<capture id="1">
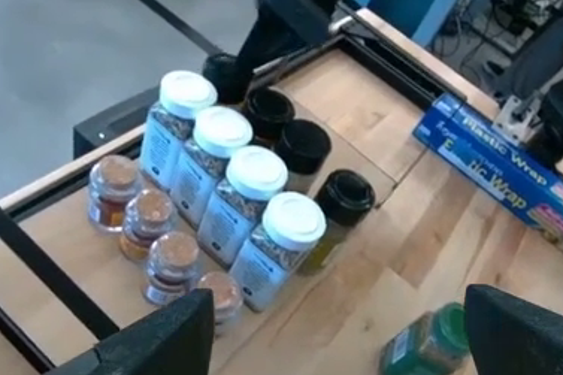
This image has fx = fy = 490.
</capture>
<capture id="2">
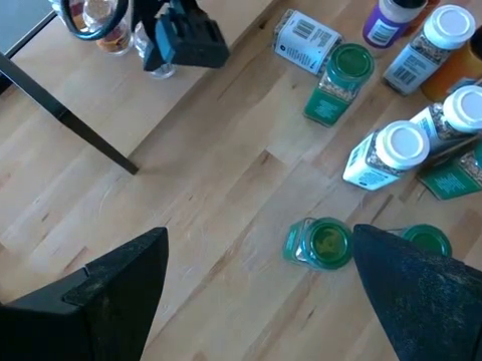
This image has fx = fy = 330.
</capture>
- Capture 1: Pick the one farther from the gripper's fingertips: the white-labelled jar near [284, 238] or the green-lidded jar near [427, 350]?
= green-lidded jar
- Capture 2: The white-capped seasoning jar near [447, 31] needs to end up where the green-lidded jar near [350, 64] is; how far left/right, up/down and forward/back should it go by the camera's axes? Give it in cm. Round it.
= left by 10; down by 4; back by 1
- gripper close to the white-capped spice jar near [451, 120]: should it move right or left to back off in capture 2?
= left
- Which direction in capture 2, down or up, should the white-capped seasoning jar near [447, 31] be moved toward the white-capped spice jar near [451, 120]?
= down
